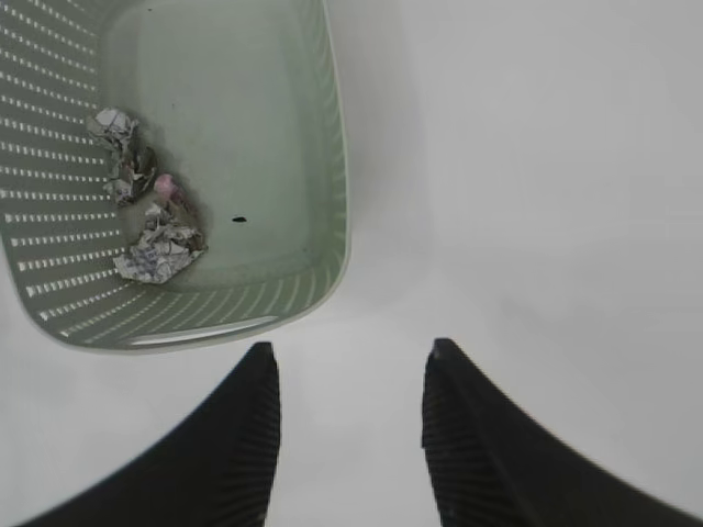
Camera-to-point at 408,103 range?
About 0.32 meters
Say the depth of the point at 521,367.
About 0.32 meters
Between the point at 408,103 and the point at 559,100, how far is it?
About 0.09 meters
